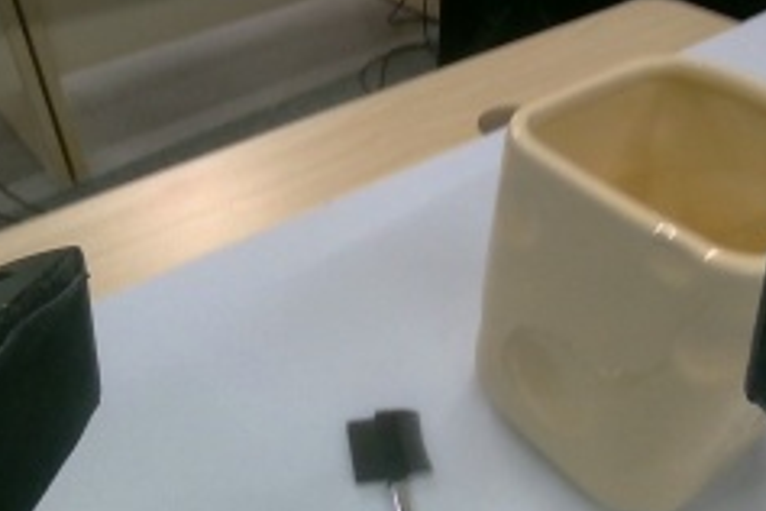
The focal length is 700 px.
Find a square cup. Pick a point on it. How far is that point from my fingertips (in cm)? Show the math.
Where the fingertips would meet: pixel (413, 273), depth ≈ 11.4 cm
Square cup: pixel (677, 302), depth ≈ 15.4 cm
Forward = object depth - fingertip depth = 15.4 - 11.4 = 4.0 cm
Right of the fingertips ≈ 6.1 cm
Down from the fingertips ≈ 0.9 cm
Distance = √(forward² + right² + down²) = √(4.0² + 6.1² + 0.9²) = 7.3 cm
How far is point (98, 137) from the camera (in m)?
1.586
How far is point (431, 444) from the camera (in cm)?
23.3
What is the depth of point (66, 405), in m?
0.083
